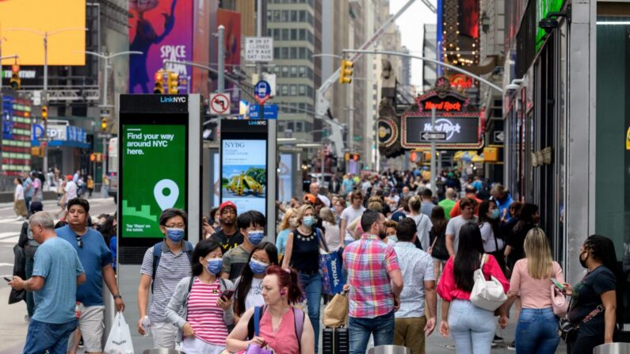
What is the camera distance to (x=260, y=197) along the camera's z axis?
21281mm

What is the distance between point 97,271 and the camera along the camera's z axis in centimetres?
1080

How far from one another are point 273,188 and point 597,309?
11.7m

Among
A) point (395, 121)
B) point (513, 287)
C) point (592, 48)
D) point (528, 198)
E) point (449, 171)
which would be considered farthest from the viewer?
point (449, 171)

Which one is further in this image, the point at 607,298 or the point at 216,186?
the point at 216,186

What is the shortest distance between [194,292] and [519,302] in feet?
10.1

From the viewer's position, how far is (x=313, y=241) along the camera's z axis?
13484mm

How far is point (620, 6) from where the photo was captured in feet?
43.0

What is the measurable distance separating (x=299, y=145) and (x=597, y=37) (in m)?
37.4

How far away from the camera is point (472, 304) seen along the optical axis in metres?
9.95

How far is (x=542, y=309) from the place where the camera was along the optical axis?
9.85 metres

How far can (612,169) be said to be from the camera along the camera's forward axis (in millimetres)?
13203

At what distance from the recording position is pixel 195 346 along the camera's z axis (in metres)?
9.03

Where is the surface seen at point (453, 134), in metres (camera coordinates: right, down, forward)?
(4.73, -1.46, 41.50)

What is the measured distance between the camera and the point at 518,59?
27.2m

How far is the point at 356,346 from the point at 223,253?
203 cm

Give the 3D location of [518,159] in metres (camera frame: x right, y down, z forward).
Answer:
(4.67, -0.40, 27.94)

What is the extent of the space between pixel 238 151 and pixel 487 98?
1251 inches

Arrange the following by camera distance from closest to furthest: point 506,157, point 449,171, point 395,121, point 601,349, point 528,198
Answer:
point 601,349 < point 528,198 < point 506,157 < point 395,121 < point 449,171

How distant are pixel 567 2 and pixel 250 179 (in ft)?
29.5

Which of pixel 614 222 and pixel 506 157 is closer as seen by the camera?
pixel 614 222

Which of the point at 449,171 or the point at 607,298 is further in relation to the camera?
the point at 449,171

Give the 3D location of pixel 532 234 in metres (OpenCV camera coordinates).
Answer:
(1.77, 0.47, 9.90)
